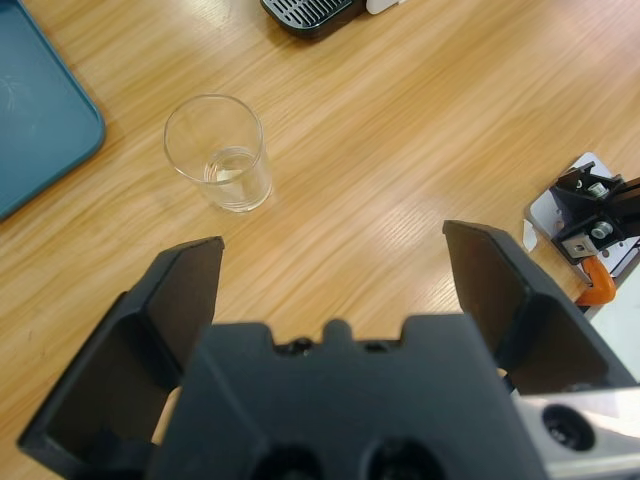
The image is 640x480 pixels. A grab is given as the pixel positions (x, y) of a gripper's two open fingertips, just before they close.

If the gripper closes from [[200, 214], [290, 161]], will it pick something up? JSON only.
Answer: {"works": false, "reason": "slips"}

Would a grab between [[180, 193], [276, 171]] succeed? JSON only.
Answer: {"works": true}

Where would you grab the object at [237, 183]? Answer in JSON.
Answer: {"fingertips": [[175, 177], [269, 129]]}

